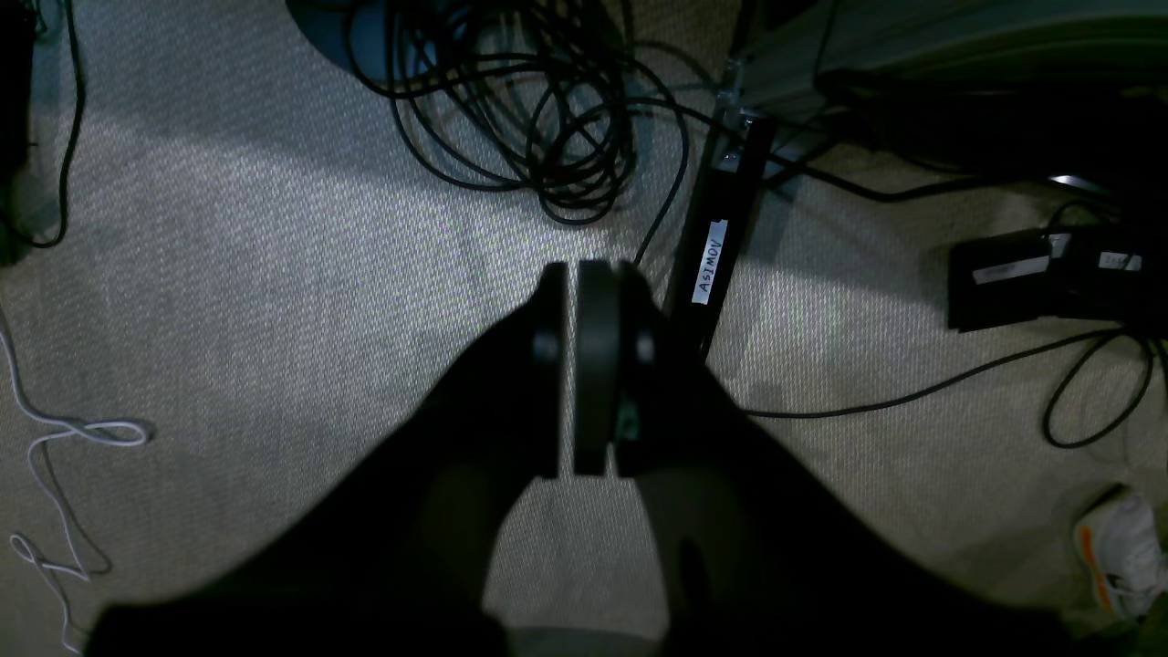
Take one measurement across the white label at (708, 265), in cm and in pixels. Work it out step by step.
True size ≈ 11.3 cm
Endpoints: (699, 303), (720, 220)
Size in pixels = sqrt((720 - 699)^2 + (303 - 220)^2) = 86 px
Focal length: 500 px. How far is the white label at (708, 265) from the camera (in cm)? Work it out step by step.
Depth = focal length * true size / size in pixels = 500 * 11.3 / 86 = 65.7 cm
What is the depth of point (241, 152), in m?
0.695
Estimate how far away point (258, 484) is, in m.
0.859
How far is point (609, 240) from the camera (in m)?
0.715
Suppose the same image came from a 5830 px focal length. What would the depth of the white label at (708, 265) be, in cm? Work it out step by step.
Depth = focal length * true size / size in pixels = 5830 * 11.3 / 86 = 766.0 cm
